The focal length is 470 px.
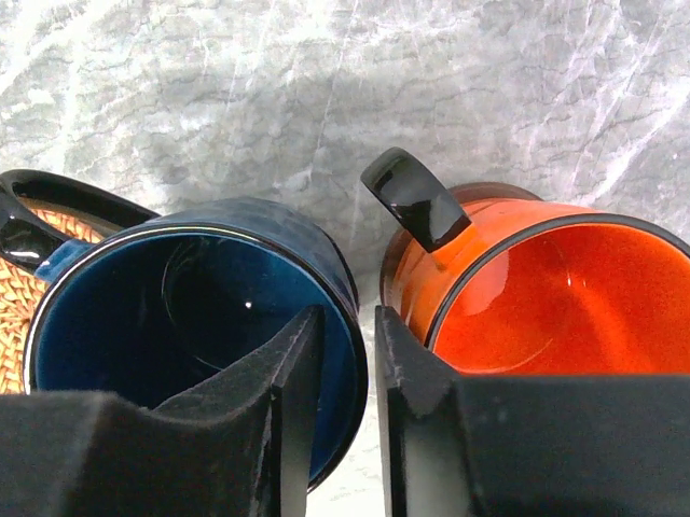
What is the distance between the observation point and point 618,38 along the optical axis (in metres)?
0.189

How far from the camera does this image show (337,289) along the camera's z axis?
12.8 cm

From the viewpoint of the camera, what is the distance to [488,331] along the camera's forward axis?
202 mm

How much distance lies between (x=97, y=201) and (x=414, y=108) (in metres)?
0.124

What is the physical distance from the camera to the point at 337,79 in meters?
0.191

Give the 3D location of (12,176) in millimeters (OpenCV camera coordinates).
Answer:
(-92, -23, 133)

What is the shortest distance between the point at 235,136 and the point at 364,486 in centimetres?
18.1

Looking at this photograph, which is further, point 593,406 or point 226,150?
point 226,150

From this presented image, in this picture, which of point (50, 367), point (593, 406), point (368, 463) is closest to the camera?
point (593, 406)

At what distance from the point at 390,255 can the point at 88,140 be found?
0.132 meters

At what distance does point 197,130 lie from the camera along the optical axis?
0.637ft

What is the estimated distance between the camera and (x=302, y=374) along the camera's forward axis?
112mm

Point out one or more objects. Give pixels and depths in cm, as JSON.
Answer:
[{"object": "orange cup", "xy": [582, 292], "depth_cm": 18.4}]

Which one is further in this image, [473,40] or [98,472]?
[473,40]

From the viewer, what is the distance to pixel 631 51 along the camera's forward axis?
0.190m

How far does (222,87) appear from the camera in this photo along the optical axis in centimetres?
19.1

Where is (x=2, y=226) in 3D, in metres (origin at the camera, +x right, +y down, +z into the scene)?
(-0.086, -0.008, 0.121)

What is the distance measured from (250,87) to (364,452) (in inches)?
7.02
